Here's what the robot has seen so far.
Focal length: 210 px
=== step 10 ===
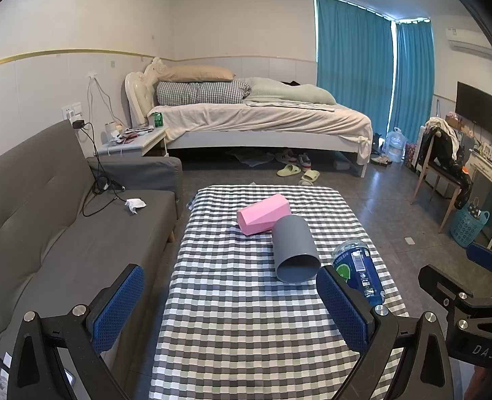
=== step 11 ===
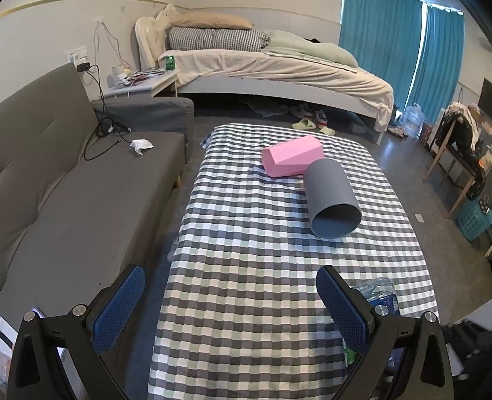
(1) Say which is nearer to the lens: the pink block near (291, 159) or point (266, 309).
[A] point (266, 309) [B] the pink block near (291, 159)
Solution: A
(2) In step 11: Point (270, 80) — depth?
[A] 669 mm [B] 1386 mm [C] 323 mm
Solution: B
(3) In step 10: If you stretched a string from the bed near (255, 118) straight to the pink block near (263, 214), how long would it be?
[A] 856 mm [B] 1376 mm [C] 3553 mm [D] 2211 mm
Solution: B
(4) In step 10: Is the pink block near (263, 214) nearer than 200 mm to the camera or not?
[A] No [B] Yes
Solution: A
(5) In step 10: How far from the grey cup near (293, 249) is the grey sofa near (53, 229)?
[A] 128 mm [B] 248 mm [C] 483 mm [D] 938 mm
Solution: D
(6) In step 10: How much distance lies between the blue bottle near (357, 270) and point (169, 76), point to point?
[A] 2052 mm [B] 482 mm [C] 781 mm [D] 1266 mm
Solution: A
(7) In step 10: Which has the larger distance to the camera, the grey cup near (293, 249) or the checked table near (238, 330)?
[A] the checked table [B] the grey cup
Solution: B
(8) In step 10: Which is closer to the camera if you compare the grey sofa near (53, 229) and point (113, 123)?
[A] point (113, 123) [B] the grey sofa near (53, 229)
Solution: B
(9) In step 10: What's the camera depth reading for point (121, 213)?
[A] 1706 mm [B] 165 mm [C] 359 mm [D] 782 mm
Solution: D
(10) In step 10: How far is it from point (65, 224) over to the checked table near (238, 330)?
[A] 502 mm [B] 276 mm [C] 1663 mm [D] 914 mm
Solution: D
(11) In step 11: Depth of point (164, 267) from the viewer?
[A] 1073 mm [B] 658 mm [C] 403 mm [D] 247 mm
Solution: B
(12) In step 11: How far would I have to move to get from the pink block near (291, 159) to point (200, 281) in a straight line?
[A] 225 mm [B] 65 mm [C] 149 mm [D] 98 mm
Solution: A
